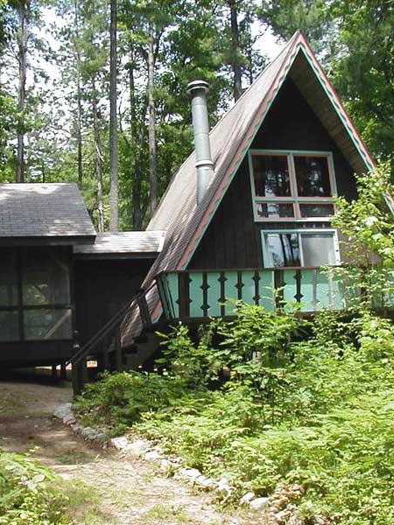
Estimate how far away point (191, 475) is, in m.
5.91
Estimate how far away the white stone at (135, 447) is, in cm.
717.2
